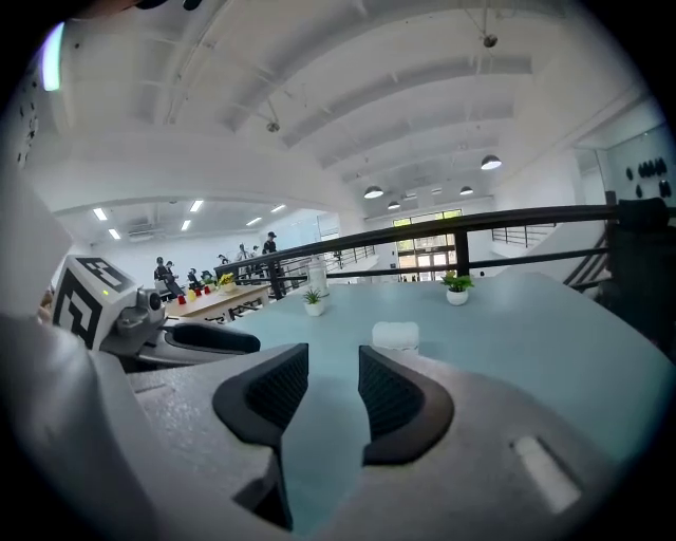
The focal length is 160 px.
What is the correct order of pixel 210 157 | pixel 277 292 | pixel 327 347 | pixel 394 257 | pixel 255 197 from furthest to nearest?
pixel 394 257
pixel 255 197
pixel 210 157
pixel 277 292
pixel 327 347

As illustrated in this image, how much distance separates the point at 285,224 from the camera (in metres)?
5.852

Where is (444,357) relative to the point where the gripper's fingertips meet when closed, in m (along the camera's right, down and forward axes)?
(0.201, 0.108, 0.128)

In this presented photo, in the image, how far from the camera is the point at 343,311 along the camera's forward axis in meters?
0.537

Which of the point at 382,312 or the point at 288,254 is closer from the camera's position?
the point at 382,312

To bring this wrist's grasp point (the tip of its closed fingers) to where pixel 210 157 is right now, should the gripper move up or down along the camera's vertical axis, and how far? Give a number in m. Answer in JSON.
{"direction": "up", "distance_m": 2.138}

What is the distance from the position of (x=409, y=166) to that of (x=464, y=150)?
6.428 feet

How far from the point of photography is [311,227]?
565.8 cm

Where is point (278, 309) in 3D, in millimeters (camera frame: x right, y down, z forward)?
(-250, 176, 657)

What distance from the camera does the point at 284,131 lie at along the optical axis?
292.2 cm

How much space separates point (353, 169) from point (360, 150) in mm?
1107

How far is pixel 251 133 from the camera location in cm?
255.5

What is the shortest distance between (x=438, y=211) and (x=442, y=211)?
138 millimetres

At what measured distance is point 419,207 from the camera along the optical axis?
5.740 meters

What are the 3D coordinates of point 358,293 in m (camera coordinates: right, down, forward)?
(0.098, 0.111, 0.696)

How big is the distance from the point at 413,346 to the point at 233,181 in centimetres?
377.1

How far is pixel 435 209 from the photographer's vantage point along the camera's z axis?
565.9 centimetres

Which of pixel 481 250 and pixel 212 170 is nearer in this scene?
pixel 212 170

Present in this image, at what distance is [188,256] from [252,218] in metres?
2.957

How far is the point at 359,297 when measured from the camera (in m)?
0.645

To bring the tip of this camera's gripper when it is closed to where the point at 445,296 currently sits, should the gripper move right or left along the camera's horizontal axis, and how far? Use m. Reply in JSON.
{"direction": "right", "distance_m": 0.371}

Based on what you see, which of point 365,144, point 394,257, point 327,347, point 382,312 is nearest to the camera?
point 327,347

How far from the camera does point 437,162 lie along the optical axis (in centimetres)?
443.0

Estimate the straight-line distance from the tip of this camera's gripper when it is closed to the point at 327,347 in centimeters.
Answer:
27.6

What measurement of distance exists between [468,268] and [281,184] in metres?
4.108

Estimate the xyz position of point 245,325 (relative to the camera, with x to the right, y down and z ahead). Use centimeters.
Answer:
(-33.2, 21.2, 52.3)

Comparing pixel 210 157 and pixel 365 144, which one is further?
pixel 365 144
